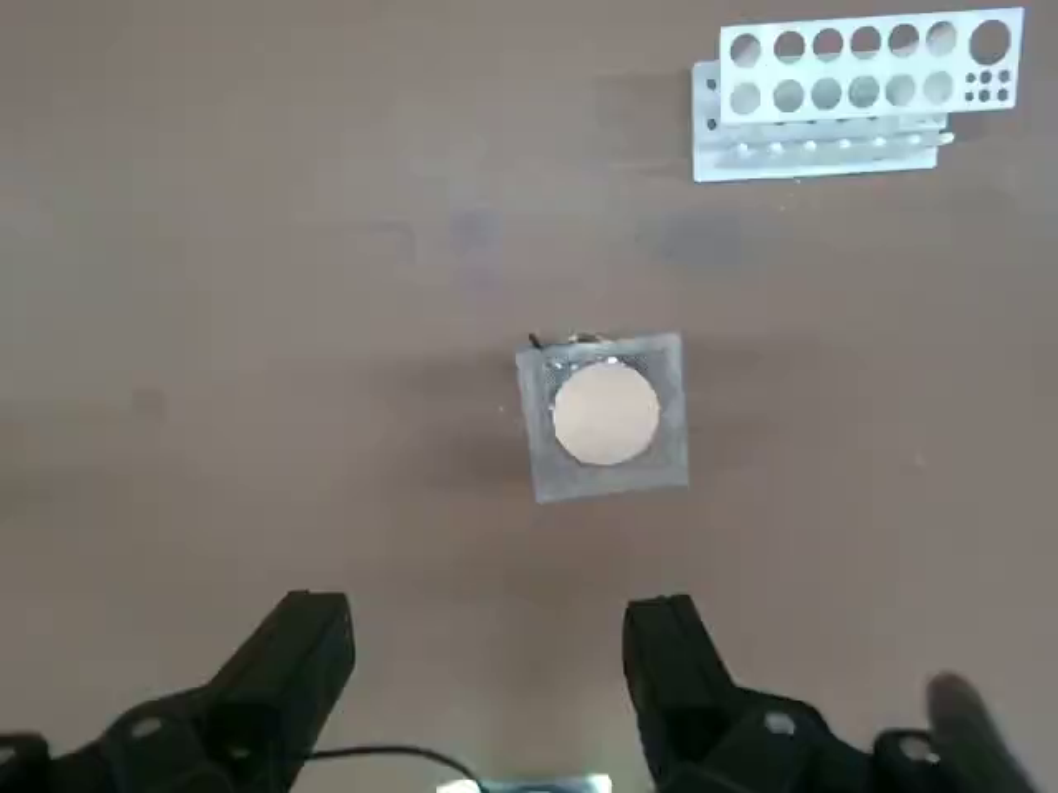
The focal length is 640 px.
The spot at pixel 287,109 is 0 mm above the table.
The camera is 615 mm above the table.
